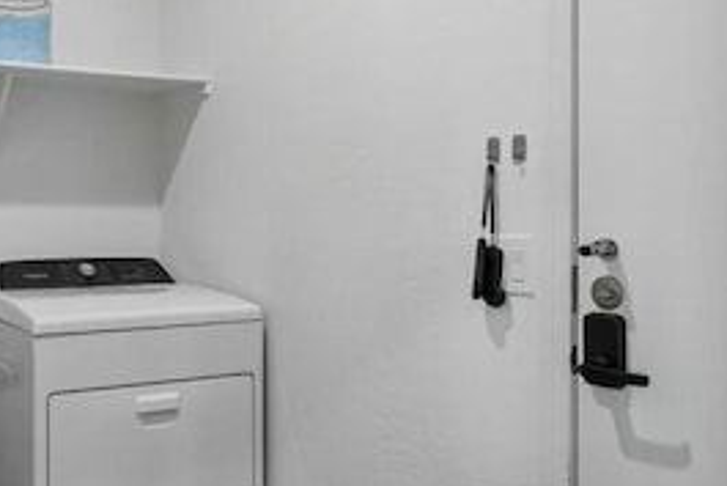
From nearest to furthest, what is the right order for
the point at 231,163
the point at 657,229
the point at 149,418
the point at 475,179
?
1. the point at 657,229
2. the point at 475,179
3. the point at 149,418
4. the point at 231,163

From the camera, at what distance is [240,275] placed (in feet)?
8.31

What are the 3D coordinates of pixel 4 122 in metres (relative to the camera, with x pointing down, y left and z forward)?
(-0.41, 1.21, 2.55)

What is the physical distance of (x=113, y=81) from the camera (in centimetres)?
256

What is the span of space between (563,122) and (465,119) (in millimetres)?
248

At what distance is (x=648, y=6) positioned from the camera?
1.53 metres

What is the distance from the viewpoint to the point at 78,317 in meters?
2.04

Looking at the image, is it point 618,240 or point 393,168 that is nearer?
point 618,240

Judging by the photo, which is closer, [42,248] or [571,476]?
[571,476]

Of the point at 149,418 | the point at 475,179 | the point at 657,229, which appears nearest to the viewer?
the point at 657,229

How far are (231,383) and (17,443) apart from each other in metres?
0.61

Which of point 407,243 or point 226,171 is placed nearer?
point 407,243

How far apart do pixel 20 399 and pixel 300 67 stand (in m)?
1.19

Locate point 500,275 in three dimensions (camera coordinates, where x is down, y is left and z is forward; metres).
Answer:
(0.06, -0.26, 1.77)

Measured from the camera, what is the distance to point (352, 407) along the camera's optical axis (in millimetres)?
2138

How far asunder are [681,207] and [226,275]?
4.77 feet

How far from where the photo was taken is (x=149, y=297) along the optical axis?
243cm

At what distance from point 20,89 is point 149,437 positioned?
1.28 meters

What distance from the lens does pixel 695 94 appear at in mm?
1479

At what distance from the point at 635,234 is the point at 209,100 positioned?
1514 millimetres

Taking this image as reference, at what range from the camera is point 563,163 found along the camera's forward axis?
165 cm

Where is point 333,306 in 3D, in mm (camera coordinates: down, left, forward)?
(164, 93, 2186)

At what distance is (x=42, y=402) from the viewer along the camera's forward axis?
1.97 m
